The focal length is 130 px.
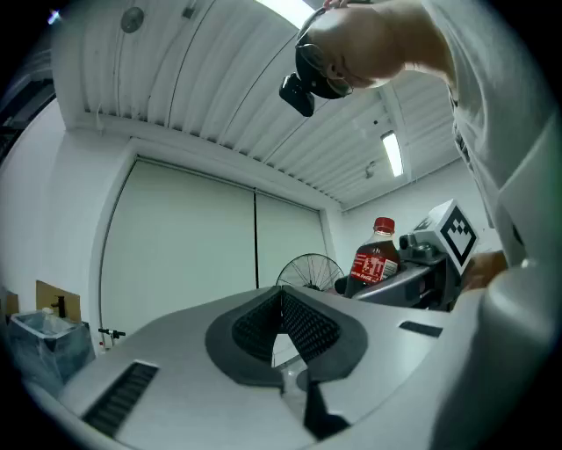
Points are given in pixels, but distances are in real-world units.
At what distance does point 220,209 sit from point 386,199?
3583 mm

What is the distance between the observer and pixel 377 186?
278.8 cm

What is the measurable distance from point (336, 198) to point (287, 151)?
1.972 m

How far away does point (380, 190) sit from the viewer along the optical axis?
275.4 cm

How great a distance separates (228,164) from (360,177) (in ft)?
8.235

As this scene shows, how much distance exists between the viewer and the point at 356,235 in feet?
10.292

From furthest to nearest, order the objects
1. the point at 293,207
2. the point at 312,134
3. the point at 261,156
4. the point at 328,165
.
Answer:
the point at 293,207, the point at 328,165, the point at 261,156, the point at 312,134

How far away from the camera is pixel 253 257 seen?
1.690 m

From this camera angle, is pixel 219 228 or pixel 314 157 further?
pixel 314 157

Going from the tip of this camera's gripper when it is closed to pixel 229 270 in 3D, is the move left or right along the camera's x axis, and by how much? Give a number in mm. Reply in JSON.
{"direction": "left", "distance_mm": 624}

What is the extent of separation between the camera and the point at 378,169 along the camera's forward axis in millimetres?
2206

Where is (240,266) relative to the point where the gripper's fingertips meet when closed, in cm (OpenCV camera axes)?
(-52.5, 47.2, 142.8)

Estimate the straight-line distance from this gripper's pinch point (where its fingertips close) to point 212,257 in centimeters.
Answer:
151.8

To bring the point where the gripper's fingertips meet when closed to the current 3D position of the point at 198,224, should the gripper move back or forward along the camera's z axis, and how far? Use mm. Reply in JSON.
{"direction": "forward", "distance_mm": 1265}

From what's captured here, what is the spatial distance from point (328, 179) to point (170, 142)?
261.4 cm

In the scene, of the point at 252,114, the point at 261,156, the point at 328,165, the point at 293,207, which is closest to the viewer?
the point at 252,114

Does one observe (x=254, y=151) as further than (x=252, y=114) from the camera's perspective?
Yes

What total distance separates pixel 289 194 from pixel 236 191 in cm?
94.6

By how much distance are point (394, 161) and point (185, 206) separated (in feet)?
9.490

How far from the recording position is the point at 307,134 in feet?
5.063

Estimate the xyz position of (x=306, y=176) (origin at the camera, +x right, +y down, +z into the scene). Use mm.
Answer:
(455, -887, 2365)

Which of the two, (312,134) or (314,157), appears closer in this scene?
(312,134)

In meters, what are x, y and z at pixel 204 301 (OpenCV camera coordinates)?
(-0.817, 0.807, 1.152)

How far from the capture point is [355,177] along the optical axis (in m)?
2.468

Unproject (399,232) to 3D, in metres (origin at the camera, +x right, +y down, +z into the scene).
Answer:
(2.683, 0.198, 2.443)

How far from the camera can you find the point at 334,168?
2188 mm

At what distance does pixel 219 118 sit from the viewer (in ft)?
3.954
